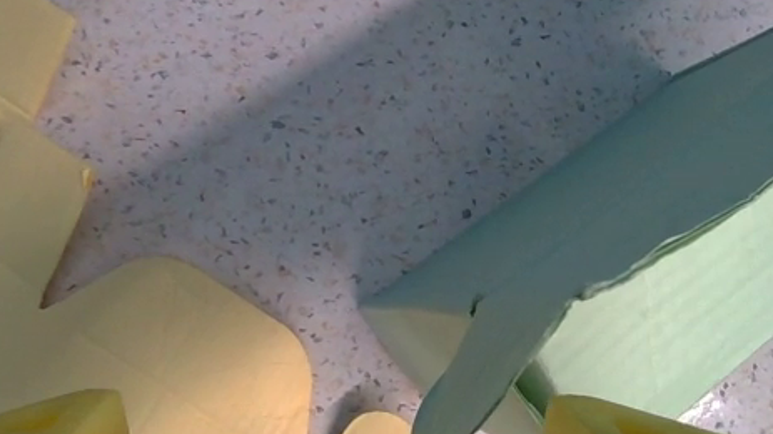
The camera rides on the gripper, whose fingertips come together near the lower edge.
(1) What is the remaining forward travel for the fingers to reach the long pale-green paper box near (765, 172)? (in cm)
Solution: Around 2.9 centimetres.
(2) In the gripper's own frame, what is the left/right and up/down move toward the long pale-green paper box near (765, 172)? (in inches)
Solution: Right 2.8 inches / up 1.1 inches.
